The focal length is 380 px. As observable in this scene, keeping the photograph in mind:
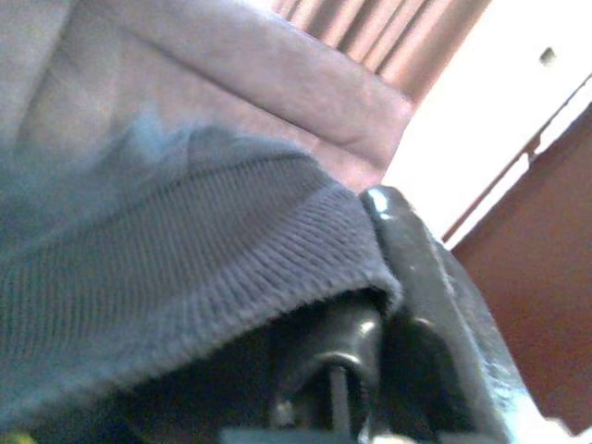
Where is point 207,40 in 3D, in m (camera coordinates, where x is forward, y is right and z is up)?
(0.827, -0.197, 0.393)

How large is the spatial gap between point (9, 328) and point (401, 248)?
2.83 inches

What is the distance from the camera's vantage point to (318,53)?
936 millimetres

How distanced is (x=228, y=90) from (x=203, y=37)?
0.121 m

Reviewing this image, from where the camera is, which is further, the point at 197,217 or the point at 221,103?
the point at 221,103

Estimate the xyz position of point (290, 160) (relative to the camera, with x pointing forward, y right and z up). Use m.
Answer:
(0.083, -0.001, 0.013)

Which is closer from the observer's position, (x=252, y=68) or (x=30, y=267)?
(x=30, y=267)

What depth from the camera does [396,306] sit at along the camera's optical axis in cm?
5.8

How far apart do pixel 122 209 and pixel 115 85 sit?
0.826 meters

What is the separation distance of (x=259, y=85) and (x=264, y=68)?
0.040m

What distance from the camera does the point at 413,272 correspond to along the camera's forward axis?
60 millimetres

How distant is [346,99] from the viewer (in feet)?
3.165

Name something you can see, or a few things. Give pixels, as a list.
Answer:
- knit cloth (167,277)

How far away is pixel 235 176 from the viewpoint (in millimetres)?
83

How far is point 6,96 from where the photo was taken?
0.740 meters

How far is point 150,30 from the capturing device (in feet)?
2.600

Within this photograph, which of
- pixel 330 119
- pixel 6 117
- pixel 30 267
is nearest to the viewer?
pixel 30 267

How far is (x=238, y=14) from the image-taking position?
0.848 m
